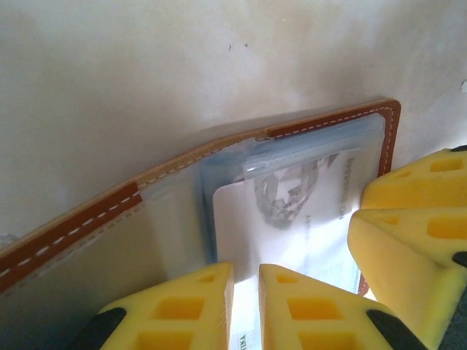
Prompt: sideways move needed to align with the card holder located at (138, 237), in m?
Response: left: 0.028

